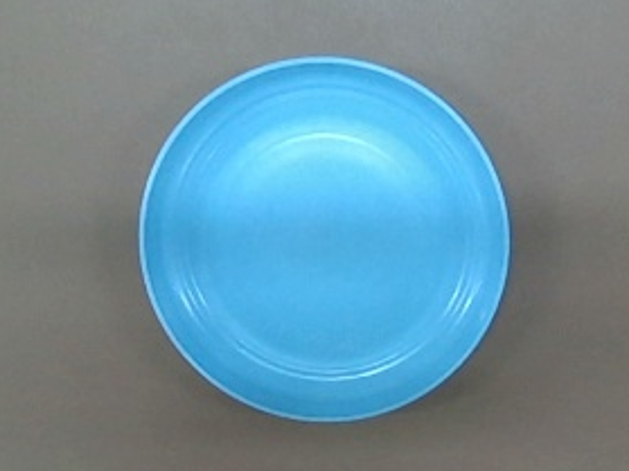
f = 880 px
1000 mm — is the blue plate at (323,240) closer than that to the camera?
Yes.
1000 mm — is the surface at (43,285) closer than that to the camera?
Yes.
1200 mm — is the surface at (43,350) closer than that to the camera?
Yes.
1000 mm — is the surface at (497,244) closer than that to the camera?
Yes.
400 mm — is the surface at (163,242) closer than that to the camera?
No.
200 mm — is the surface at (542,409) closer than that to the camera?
No.
